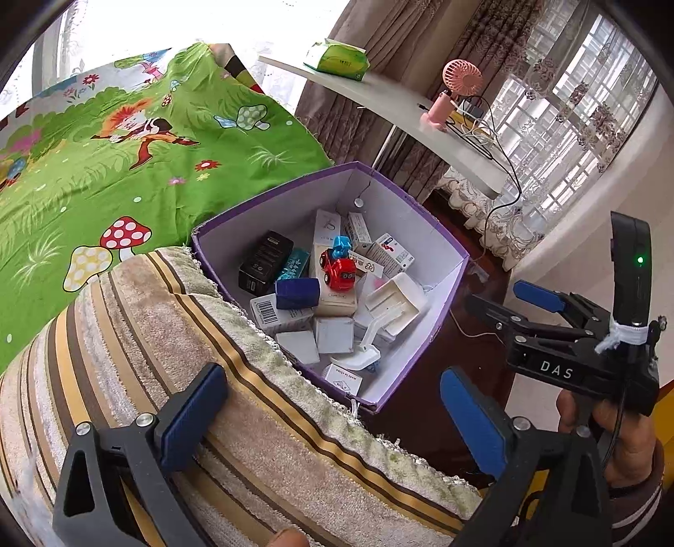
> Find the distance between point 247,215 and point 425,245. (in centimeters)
28.0 cm
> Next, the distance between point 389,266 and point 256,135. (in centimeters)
Around 30.3 cm.
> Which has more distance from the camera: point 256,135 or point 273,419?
That would be point 256,135.
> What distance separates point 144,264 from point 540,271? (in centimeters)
Roughly 154.3 cm.
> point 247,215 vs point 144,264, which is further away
I think point 247,215.
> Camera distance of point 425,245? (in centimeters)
40.3 cm or so.
